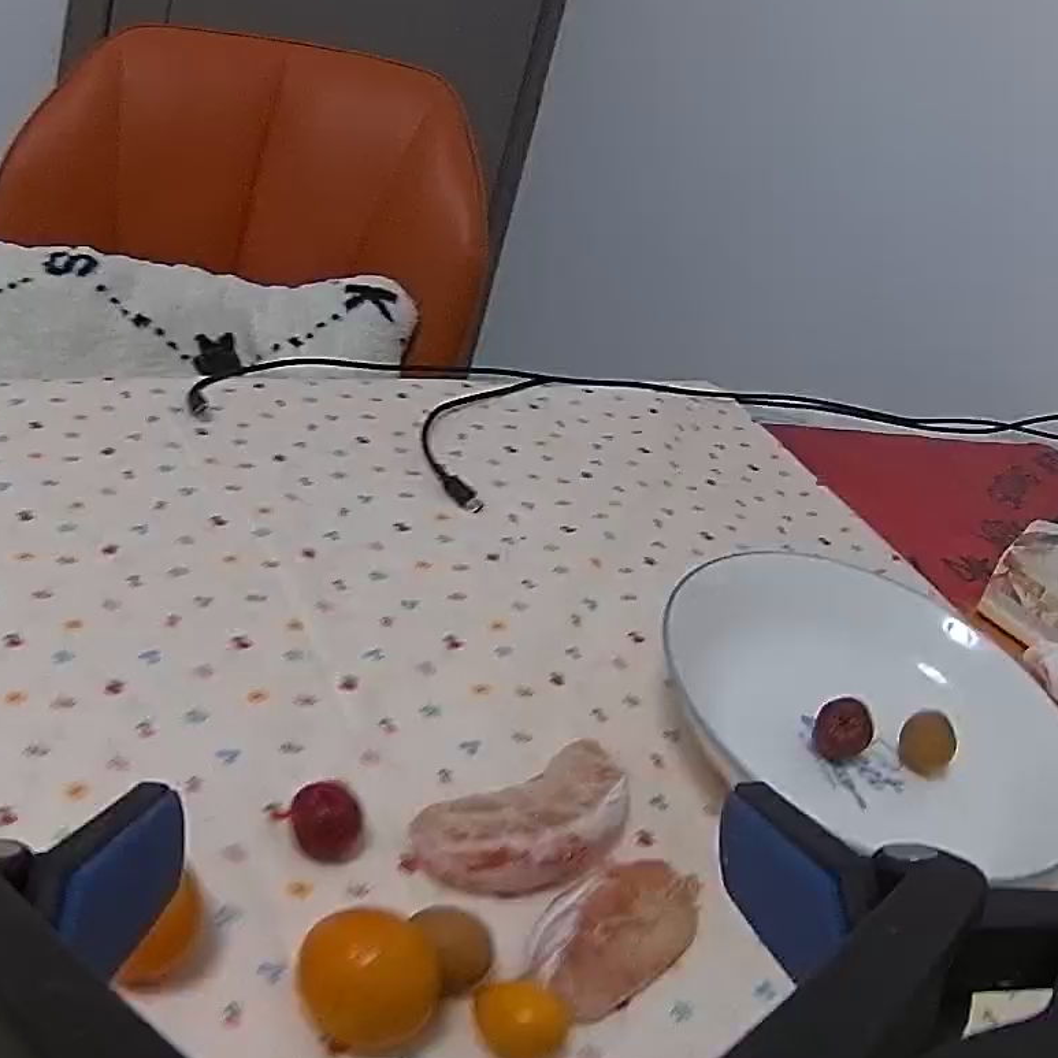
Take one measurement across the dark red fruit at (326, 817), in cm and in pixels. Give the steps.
True span ~ 2.7 cm
Edges: (317, 781), (337, 861)
Apparent span = sqrt((337 - 317)**2 + (861 - 781)**2) = 82 px
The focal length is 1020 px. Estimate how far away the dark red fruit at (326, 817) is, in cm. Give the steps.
Distance from the camera = focal length * true span / apparent span = 1020 * 2.7 / 82 = 33.6 cm
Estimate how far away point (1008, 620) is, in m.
0.546
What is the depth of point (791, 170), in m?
1.273
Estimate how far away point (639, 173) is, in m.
1.568
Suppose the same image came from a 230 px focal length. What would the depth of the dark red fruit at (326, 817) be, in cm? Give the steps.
Distance from the camera = focal length * true span / apparent span = 230 * 2.7 / 82 = 7.6 cm
